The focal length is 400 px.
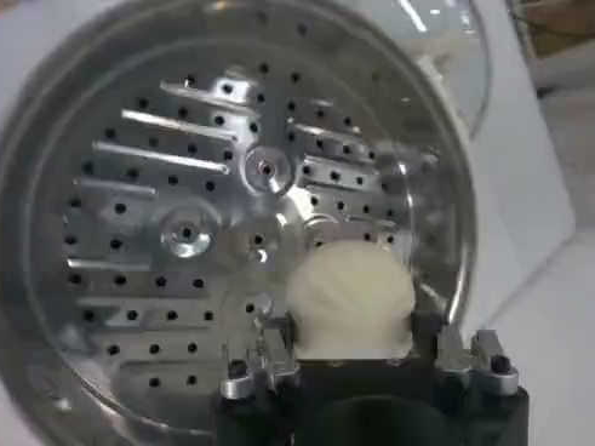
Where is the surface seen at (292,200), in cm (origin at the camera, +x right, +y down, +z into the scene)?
(-0.3, -1.8, 32.5)

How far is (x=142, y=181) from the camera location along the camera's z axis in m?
0.291

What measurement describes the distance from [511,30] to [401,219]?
513 millimetres

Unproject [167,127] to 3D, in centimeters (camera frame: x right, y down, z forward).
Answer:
(-9.2, -6.8, 29.3)

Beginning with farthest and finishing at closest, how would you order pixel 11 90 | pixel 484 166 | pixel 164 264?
pixel 484 166
pixel 11 90
pixel 164 264

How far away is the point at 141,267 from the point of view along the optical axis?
0.294m

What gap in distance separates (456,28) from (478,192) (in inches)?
9.79

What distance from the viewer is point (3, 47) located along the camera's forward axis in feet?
1.212

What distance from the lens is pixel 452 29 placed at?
0.573 meters

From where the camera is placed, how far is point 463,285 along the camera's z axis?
0.299 meters

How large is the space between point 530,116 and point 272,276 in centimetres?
57.5

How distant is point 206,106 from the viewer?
0.300 meters

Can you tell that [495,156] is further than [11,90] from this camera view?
Yes

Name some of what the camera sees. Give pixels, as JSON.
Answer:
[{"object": "held baozi", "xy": [349, 299]}]

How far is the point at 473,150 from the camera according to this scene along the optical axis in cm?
58.4

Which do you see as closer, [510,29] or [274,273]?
[274,273]

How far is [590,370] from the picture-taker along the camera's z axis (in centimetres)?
42.2

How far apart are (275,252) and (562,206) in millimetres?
610
